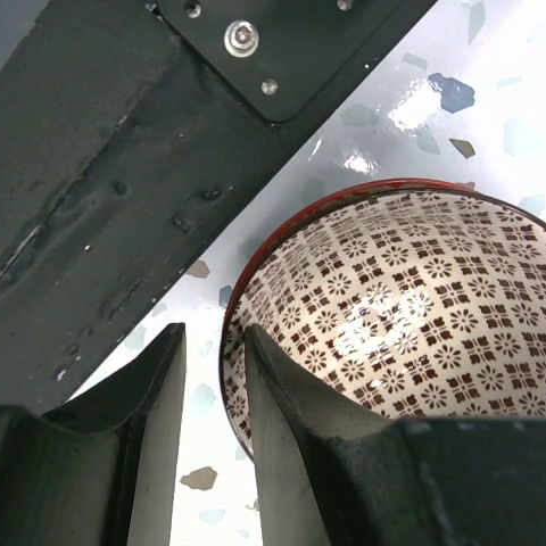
What side-to-side motion aligns the claw with the blue-white patterned bowl near [413, 296] in centimetres? A rough figure will do. Number only. Positive means right.

8

